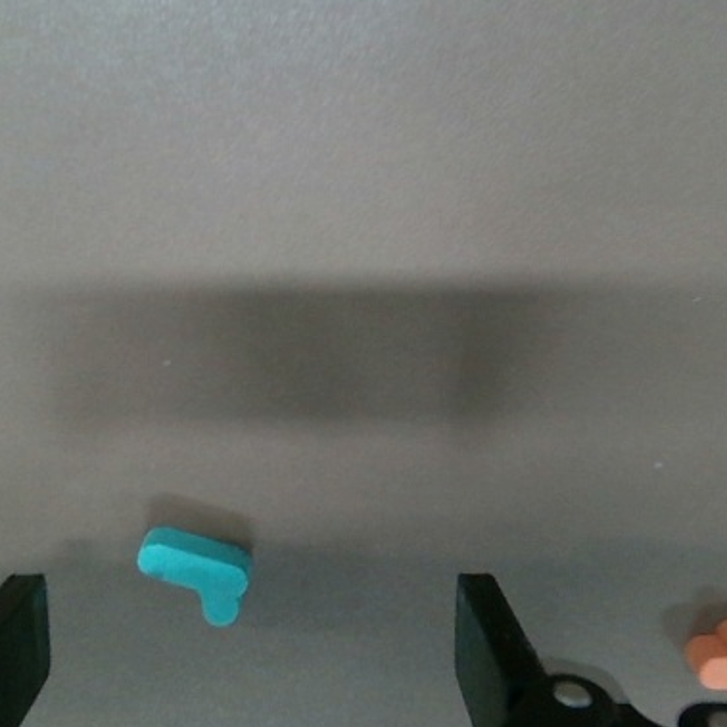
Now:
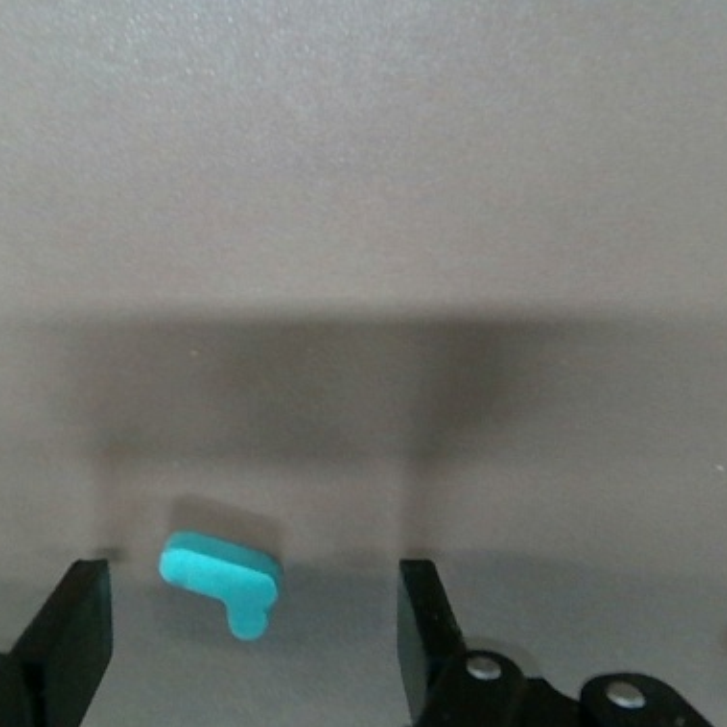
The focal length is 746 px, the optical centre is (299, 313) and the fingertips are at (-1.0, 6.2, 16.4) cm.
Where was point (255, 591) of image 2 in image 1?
[227, 582]
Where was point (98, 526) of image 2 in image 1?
[78, 509]
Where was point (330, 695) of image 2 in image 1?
[301, 675]
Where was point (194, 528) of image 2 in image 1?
[172, 523]
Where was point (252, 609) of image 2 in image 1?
[225, 598]
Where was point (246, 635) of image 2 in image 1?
[220, 622]
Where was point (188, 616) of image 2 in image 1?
[166, 604]
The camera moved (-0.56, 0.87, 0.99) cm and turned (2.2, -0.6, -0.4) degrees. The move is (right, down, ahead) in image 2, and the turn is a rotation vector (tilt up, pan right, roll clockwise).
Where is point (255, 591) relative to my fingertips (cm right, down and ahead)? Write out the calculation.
In image 1: (227, 582)
Lens distortion: small
Without the rotation = (227, 582) rotated by (-2.2, 0.6, 0.4) degrees = (232, 614)
Disparity in x = 232 - 255 = -23 px
Pixels from centre = 232 - 299 = -67 px
Depth = (focal length * move right - pixels from centre * move ahead) / disparity = (746 * (-0.56) - (-67) * 0.99) / (-23) = (-417.76 - (-66.33)) / (-23) = -351.43 / (-23) = 15.3 cm
Right of the camera = (x - centre x) * depth / focal length = (255 - 299) * 15.3 / 746 = -0.9 cm
Down from the camera = (y - centre y) * depth / focal length = (591 - 313) * 15.3 / 746 = 5.7 cm
Offset = (right, down, depth) - fingertips = (-0.9, 5.7, 15.3) - (-1.0, 6.2, 16.4) = (0.1, -0.5, -1.1) cm
Between the fingers? yes
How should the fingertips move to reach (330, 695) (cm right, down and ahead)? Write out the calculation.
In image 1: (301, 675)
Lens distortion: small
Without the rotation = (301, 675) rotated by (-2.2, 0.6, 0.4) degrees = (306, 711)
Disparity in x = 306 - 330 = -24 px
Pixels from centre = 306 - 299 = 7 px
Depth = (focal length * move right - pixels from centre * move ahead) / disparity = (746 * (-0.56) - 7 * 0.99) / (-24) = (-417.76 - 6.93) / (-24) = -424.69 / (-24) = 17.7 cm
Right of the camera = (x - centre x) * depth / focal length = (330 - 299) * 17.7 / 746 = 0.7 cm
Down from the camera = (y - centre y) * depth / focal length = (695 - 313) * 17.7 / 746 = 9.1 cm
Offset = (right, down, depth) - fingertips = (0.7, 9.1, 17.7) - (-1.0, 6.2, 16.4) = (1.7, 2.9, 1.3) cm
Between the fingers? no
